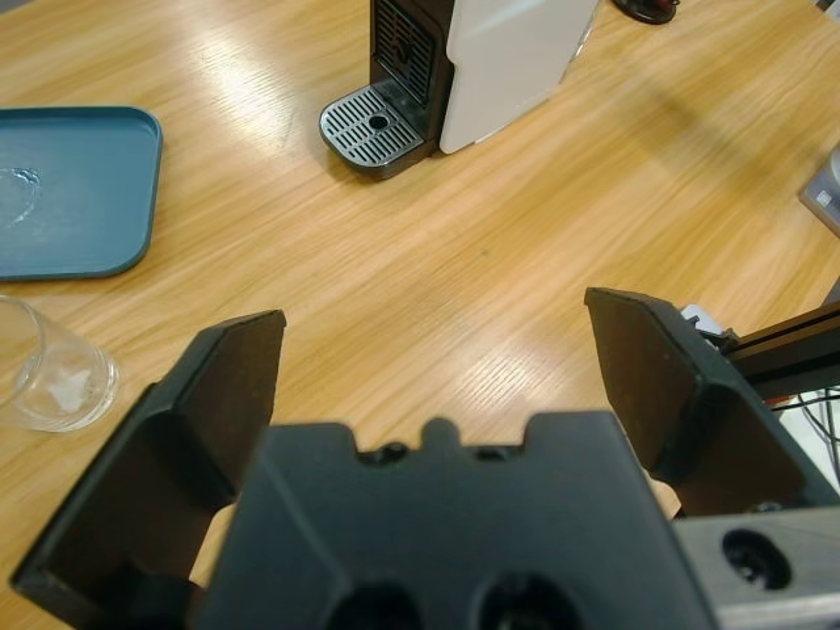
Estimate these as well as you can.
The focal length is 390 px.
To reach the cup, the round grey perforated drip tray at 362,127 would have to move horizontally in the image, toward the left.
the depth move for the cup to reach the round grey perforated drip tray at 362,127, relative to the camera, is farther
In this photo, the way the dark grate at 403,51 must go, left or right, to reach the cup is left.
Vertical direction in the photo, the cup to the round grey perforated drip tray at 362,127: up.
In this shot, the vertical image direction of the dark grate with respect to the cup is up.
